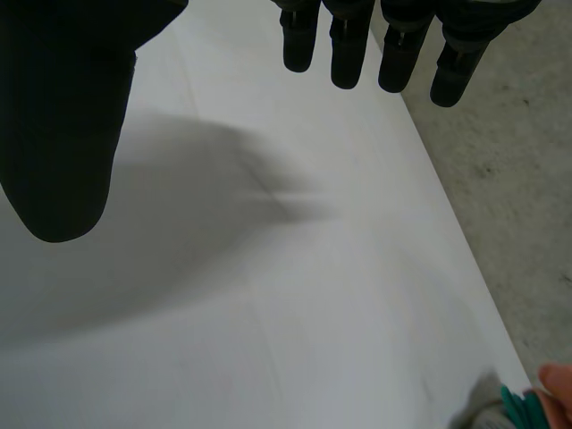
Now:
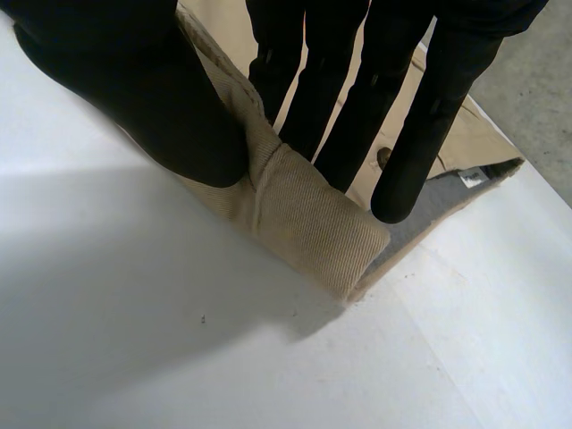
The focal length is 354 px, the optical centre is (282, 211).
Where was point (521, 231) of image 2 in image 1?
[400, 235]
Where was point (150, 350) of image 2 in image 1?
out of view
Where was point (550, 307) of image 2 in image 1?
[395, 298]
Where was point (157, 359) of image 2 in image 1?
out of view
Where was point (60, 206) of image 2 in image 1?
out of view
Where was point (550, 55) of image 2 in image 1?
[480, 96]
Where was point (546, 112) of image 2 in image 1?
[466, 145]
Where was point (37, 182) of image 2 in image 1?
out of view
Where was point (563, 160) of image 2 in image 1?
[468, 191]
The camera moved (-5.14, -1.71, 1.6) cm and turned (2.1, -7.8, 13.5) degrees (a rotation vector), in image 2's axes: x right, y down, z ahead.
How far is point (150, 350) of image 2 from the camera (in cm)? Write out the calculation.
Same point in image 1: out of view, so can't triangulate
Estimated depth ≈ 10.0 cm
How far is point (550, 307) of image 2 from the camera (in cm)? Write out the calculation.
Same point in image 1: (395, 298)
Lens distortion: small
With the camera's turn undone = (395, 298) rotated by (-2.1, 7.8, -13.5) degrees = (472, 281)
Disparity in x = 472 − 550 = -78 px
Pixels from centre = 472 − 282 = 190 px
Depth = (focal length × move right − pixels from centre × move ahead) / disparity = (354 × (-5.14) − 190 × 1.6) / (-78) = (-1819.56 − 304) / (-78) = -2123.56 / (-78) = 27.2 cm
